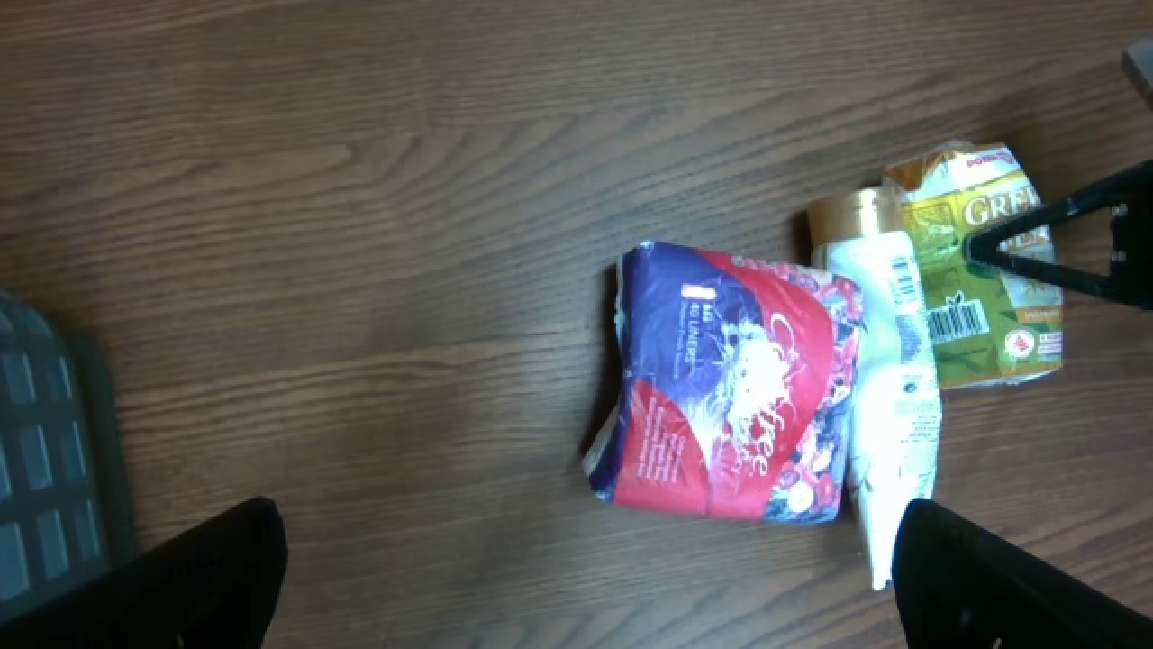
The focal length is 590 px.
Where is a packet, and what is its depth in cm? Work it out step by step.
Pixel: (723, 440)
Edges: (706, 514), (748, 259)
Apparent span = sqrt((748 - 706)^2 + (514 - 259)^2) = 258 px
Physical span: about 12.8 cm
Distance from the camera = focal length * physical span / apparent span = 590 * 12.8 / 258 = 29.3 cm
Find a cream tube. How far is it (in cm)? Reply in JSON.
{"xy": [862, 244], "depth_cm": 31.1}
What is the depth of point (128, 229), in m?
0.324
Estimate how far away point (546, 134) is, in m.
0.346
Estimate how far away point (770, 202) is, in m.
0.354
